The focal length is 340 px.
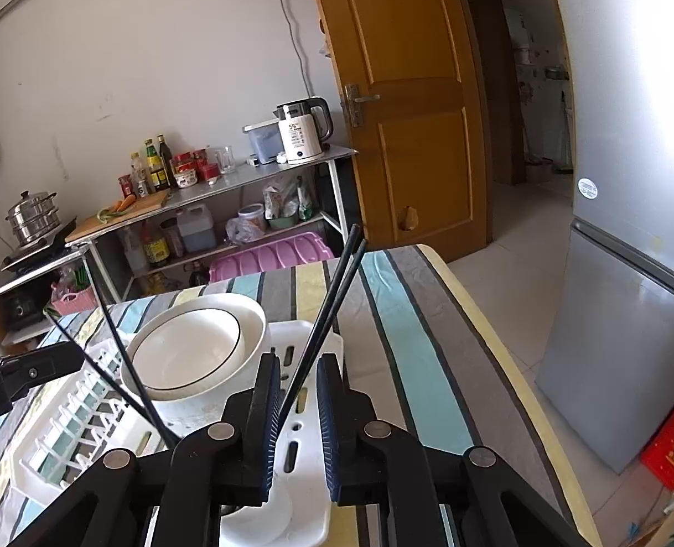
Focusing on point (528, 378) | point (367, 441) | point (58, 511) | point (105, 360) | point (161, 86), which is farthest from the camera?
point (161, 86)

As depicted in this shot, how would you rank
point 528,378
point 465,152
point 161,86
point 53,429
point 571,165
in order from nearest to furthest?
point 53,429, point 528,378, point 161,86, point 465,152, point 571,165

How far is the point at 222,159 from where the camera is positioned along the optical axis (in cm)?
141.8

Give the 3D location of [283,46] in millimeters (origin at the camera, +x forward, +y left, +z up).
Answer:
(1396, 227, 1119)

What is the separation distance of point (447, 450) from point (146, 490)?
25.3cm

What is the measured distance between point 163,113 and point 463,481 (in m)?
1.717

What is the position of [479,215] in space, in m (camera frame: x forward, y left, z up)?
(1.787, -0.808, 0.321)

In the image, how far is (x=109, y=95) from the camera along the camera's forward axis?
1.191 metres

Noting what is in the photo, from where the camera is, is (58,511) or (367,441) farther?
(367,441)

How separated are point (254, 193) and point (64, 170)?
3.328 ft

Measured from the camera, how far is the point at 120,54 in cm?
112.5

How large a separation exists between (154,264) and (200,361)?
4.469 feet

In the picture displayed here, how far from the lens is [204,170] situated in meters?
1.412

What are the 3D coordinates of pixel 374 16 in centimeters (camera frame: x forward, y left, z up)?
(114.7, -19.9, 108.9)

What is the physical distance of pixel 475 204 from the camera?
5.729 ft

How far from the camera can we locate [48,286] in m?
1.122

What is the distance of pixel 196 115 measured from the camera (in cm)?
139.4

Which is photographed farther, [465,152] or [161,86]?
[465,152]

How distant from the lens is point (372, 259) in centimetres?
54.6

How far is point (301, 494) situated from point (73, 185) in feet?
5.801

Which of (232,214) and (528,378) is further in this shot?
(232,214)

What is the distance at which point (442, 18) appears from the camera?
48.75 inches

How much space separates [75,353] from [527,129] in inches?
141.11
